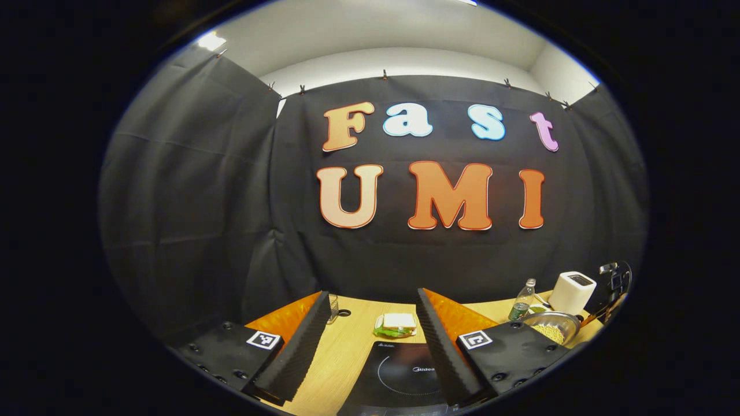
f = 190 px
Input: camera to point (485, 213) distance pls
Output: approximately 64.1 centimeters
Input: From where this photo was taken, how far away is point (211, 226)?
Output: approximately 53.0 centimeters
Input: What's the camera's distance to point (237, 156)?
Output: approximately 68.7 centimeters
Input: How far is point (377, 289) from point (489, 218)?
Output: approximately 60.5 centimeters
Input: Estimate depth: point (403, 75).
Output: approximately 77.0 centimeters
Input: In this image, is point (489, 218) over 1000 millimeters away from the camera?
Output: no
